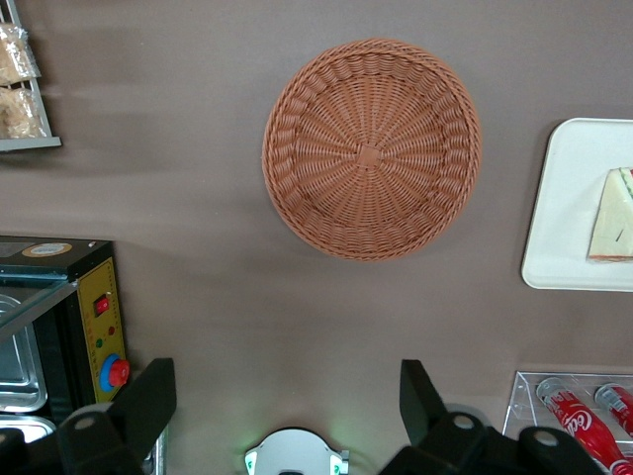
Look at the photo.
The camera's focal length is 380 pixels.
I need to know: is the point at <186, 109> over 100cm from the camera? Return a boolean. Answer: False
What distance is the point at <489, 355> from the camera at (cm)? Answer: About 67.4cm from the camera.
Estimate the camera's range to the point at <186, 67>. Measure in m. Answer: Around 0.533m.
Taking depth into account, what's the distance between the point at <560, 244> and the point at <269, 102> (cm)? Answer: 50.0cm or so.
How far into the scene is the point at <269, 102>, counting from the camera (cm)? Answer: Approximately 54.6cm.
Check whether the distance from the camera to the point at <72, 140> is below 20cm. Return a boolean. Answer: False
